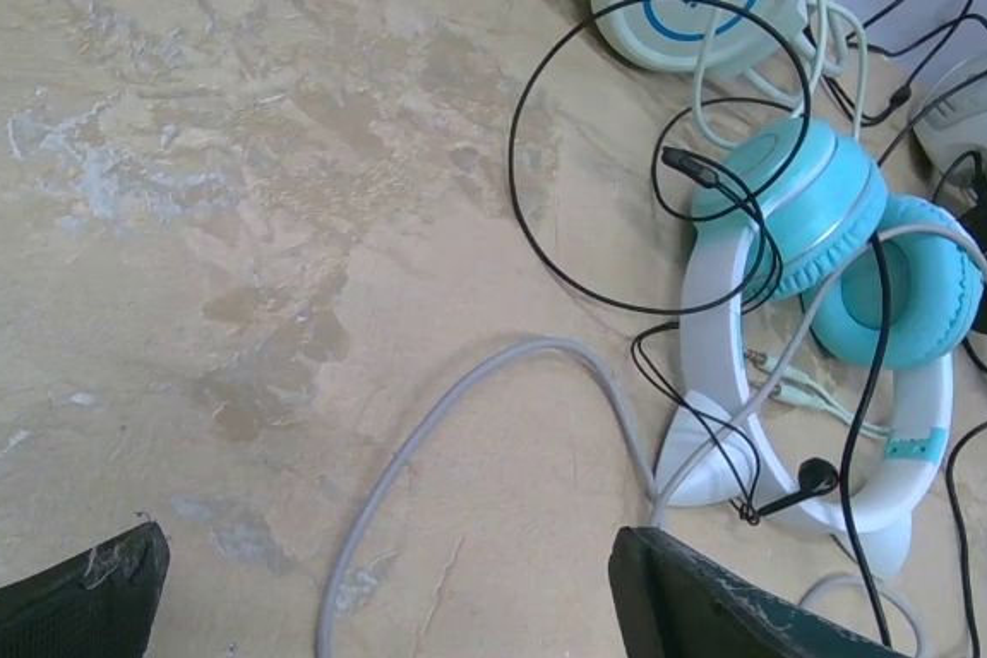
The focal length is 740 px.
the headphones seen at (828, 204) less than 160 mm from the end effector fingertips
No
